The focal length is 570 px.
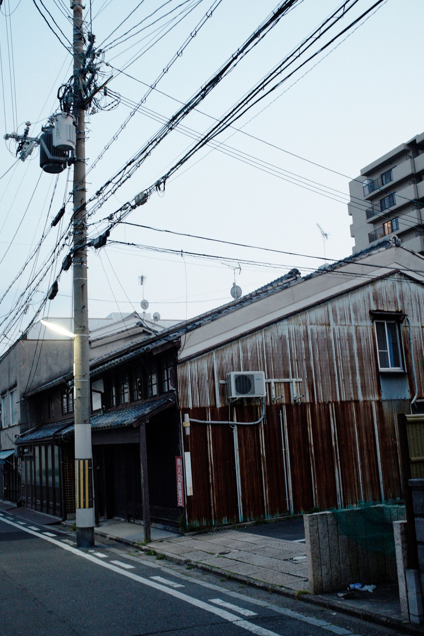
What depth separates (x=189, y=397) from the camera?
562 inches

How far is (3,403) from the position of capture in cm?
3489

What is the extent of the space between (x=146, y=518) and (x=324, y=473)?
17.0ft

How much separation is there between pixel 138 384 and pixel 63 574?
24.1 feet

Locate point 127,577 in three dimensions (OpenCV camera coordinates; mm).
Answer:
(-1473, 4516, 9955)

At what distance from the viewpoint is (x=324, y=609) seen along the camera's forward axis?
7381 mm

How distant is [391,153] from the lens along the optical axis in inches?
1941

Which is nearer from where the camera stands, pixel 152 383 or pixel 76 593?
pixel 76 593

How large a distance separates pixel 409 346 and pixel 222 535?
852 cm

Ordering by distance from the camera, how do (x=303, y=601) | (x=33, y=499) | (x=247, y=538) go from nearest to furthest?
1. (x=303, y=601)
2. (x=247, y=538)
3. (x=33, y=499)

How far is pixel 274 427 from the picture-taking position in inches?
606

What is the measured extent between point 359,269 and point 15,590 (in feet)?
41.5

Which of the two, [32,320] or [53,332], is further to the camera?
[53,332]

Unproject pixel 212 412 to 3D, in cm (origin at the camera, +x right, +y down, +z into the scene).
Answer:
(0, 240, 1456)

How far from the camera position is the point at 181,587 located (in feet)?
29.4

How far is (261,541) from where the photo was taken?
12.1 meters

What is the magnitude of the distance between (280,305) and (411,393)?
5221 mm

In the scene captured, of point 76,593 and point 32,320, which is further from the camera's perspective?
point 32,320

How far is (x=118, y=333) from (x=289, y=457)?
50.6 ft

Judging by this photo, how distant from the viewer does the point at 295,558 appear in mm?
10146

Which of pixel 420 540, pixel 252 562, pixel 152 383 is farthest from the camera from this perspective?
pixel 152 383

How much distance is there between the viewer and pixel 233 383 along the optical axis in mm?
14497

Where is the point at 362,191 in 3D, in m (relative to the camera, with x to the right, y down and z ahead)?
(14.00, -11.73, 53.57)
